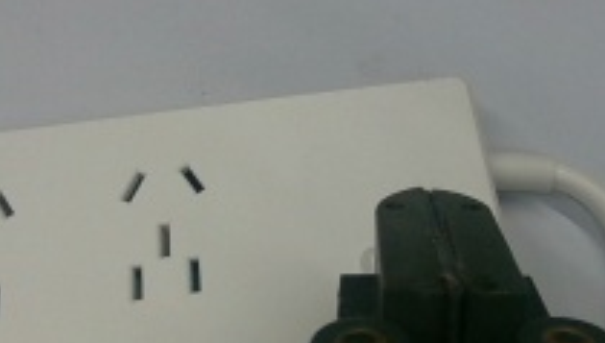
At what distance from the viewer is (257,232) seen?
0.476 ft

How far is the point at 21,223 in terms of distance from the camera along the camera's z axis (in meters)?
0.15

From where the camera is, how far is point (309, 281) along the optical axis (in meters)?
0.14

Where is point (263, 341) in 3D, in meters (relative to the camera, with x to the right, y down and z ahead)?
(-0.008, 0.036, 0.134)

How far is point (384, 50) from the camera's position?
193 millimetres

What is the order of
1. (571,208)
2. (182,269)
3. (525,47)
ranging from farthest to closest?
(525,47), (571,208), (182,269)

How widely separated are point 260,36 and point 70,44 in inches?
2.30

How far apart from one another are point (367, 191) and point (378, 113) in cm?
2.1

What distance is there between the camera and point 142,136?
0.521 ft

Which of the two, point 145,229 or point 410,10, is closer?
point 145,229

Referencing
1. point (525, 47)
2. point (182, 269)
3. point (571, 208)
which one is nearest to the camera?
point (182, 269)

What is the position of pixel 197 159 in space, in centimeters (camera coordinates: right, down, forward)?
(-2.5, -0.3, 15.5)

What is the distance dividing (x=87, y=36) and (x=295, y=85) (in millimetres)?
67

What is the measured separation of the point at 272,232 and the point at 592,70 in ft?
0.37

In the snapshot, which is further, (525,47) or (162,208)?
(525,47)

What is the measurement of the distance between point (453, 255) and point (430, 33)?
13.1 centimetres

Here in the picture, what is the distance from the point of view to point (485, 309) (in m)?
0.07

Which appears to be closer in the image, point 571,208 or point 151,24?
point 571,208

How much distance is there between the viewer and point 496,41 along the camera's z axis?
19.1 cm

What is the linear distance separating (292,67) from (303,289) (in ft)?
0.26

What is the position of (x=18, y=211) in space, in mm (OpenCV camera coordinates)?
(-65, 10, 153)

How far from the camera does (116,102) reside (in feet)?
0.63

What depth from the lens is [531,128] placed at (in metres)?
0.18
